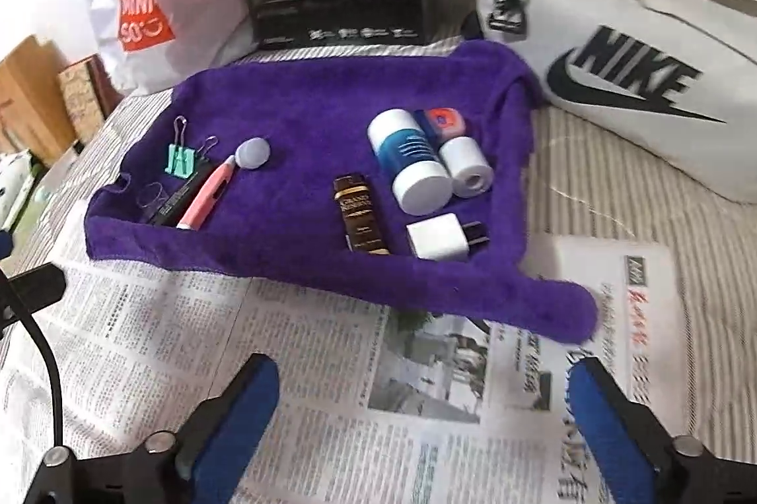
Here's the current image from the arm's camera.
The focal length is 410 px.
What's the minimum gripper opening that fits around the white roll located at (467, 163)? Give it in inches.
Best guess: 1.0 inches.

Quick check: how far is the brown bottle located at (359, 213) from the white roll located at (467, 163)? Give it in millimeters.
About 76 millimeters, straight-line.

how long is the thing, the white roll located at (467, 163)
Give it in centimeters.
Around 4.2 centimeters long.

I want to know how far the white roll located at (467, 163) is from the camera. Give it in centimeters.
25.3 centimeters or so.

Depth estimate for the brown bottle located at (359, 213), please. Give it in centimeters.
The brown bottle located at (359, 213) sits about 26.0 centimeters away.

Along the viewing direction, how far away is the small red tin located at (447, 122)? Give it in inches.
I'd estimate 11.5 inches.

